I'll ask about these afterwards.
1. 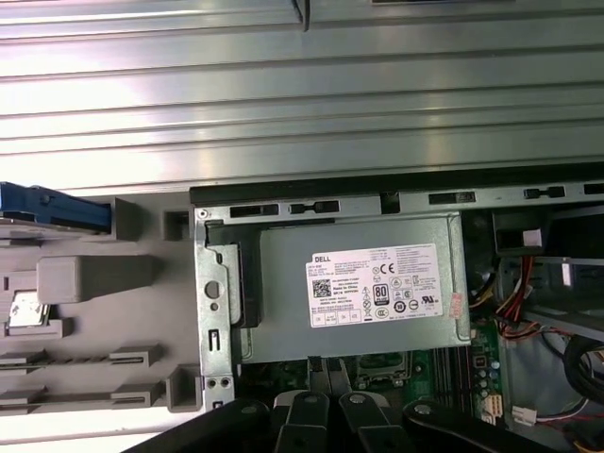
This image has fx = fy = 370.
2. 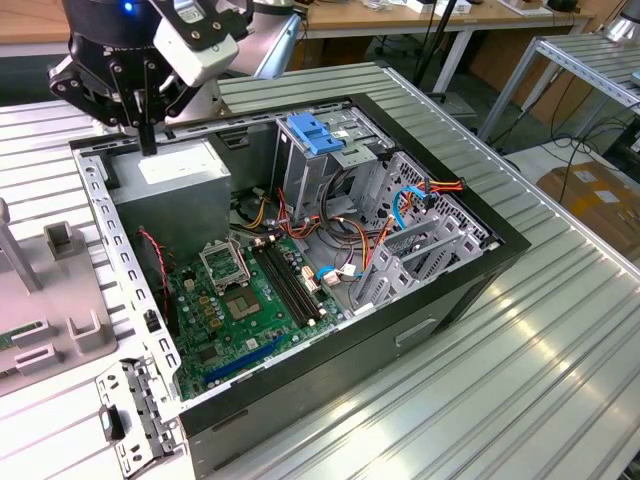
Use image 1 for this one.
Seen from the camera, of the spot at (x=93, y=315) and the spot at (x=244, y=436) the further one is the spot at (x=93, y=315).
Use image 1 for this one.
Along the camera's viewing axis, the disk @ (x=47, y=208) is 0.25 meters out.
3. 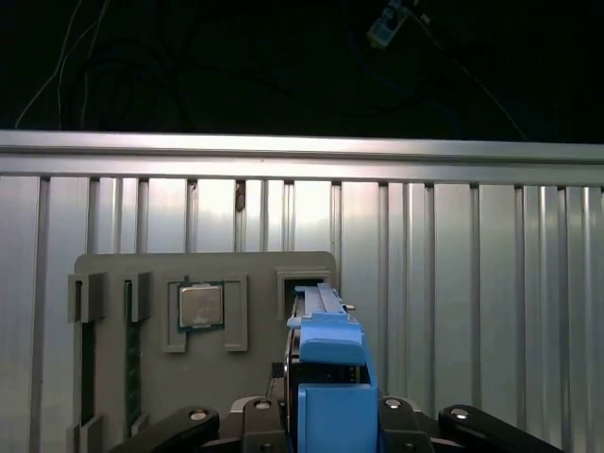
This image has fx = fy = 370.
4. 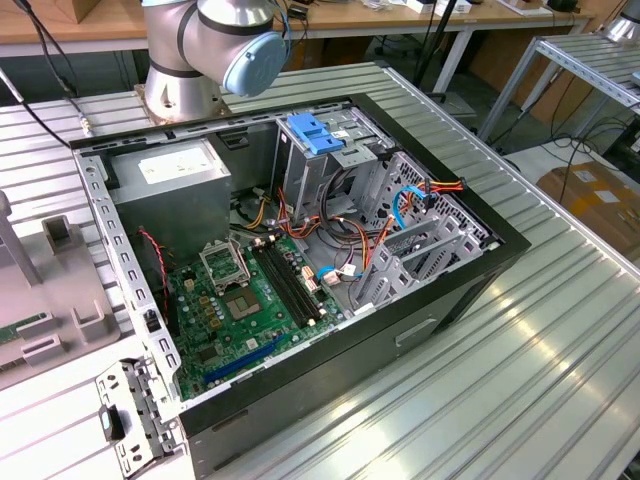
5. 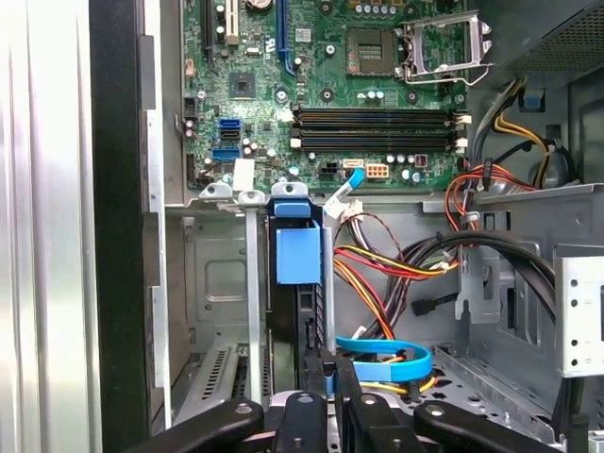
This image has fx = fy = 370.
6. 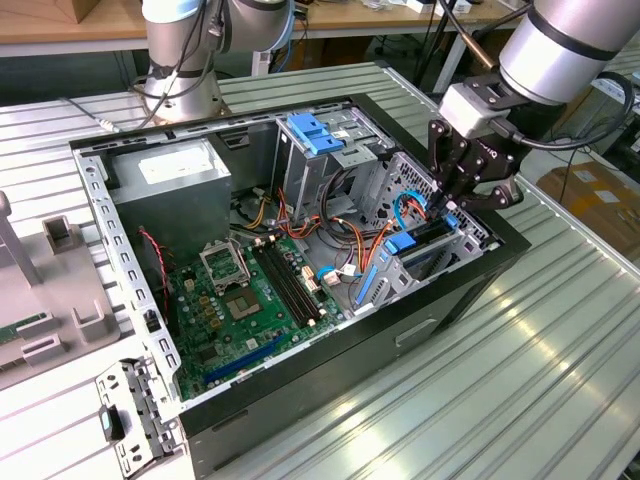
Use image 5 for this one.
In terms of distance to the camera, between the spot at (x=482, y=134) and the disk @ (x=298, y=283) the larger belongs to the spot at (x=482, y=134).
